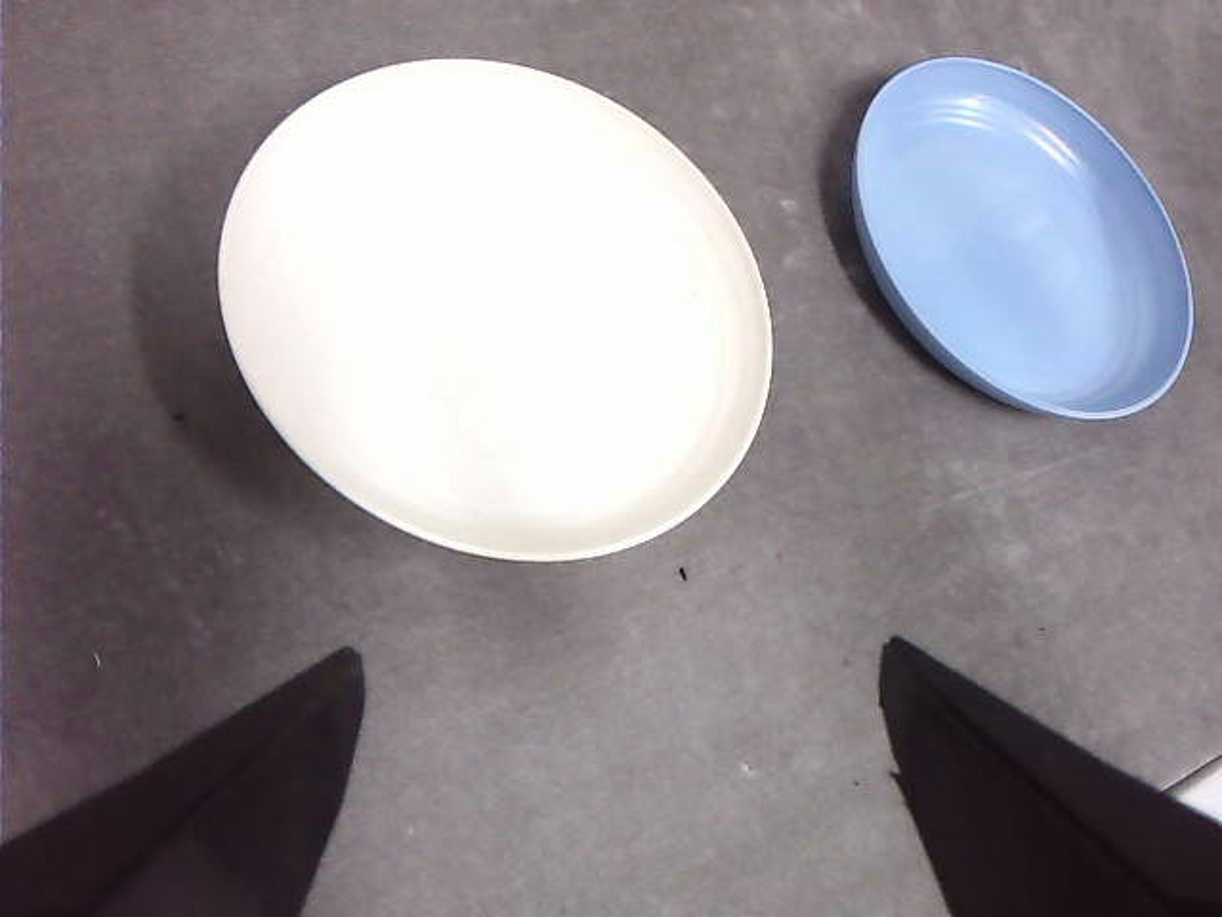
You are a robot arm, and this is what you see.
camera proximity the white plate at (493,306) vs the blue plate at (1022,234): the white plate
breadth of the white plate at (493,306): 20.0 cm
